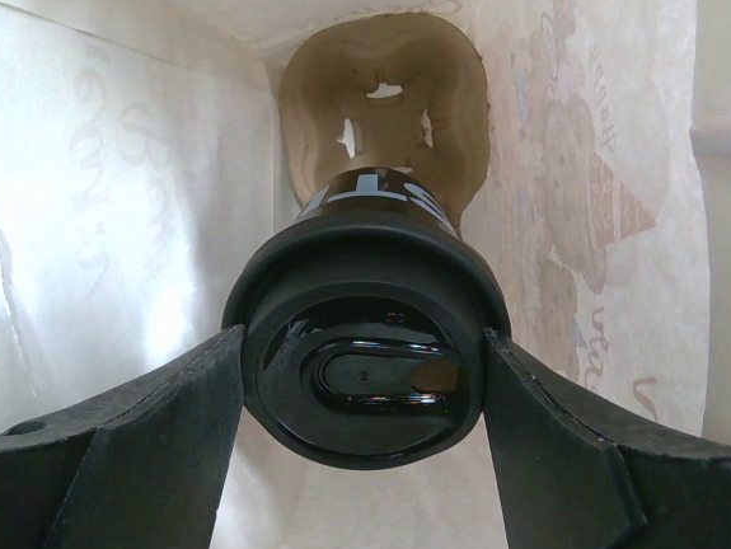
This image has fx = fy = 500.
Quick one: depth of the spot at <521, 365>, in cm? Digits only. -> 11.2
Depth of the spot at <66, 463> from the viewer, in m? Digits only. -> 0.066
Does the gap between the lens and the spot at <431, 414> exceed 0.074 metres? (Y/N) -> Y
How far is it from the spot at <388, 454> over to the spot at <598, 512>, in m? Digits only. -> 0.092
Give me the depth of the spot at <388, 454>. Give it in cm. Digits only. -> 15.3
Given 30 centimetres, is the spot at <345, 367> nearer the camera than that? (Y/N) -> Y
